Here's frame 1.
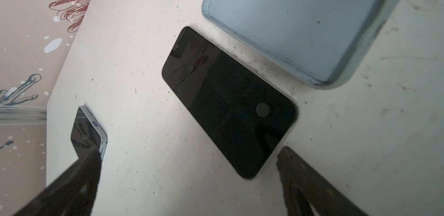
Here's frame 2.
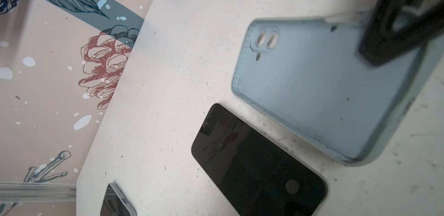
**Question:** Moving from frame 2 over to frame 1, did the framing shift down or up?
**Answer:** down

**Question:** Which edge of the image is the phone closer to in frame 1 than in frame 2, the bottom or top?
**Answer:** top

